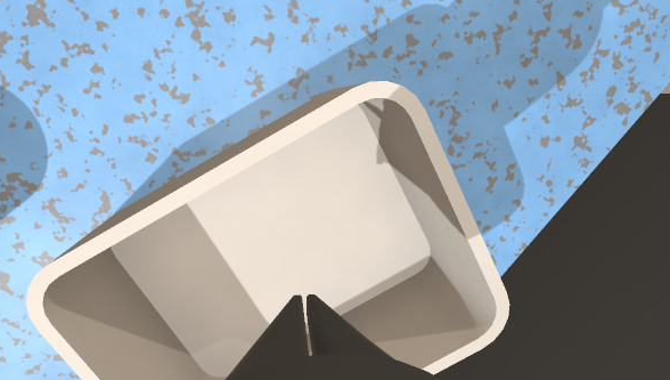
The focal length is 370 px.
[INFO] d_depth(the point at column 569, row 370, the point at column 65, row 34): 37 cm
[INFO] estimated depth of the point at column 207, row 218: 24 cm
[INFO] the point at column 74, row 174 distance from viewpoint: 22 cm
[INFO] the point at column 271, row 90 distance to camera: 23 cm
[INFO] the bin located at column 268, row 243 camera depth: 25 cm
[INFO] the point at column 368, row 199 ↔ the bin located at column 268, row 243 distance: 8 cm
